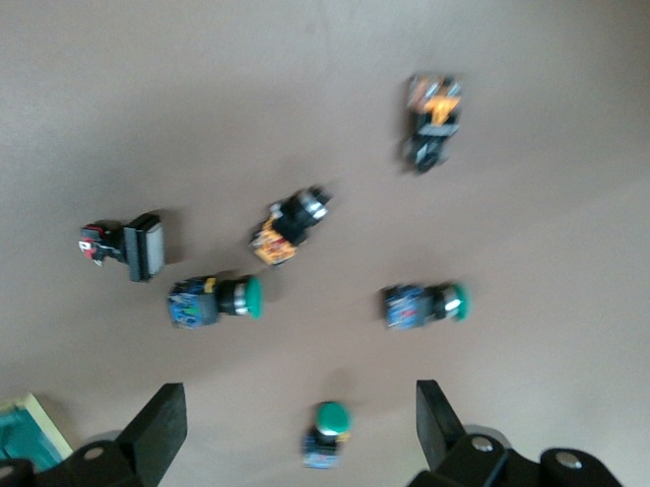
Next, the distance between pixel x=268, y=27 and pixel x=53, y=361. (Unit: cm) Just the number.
36.7

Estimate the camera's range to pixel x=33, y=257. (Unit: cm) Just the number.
33.6

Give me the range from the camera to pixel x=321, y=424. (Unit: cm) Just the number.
42.6

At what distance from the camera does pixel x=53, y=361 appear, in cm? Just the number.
38.1

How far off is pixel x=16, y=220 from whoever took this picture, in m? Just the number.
0.322

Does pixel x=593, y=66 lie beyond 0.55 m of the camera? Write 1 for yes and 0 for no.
0

